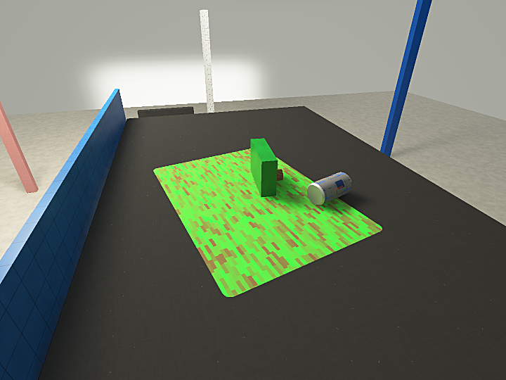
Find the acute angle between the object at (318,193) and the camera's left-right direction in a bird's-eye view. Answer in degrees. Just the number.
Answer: 35
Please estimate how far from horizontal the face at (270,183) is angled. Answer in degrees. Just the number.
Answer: 90
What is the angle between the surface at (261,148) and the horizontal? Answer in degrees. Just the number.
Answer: 0
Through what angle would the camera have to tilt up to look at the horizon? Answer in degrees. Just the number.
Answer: 31
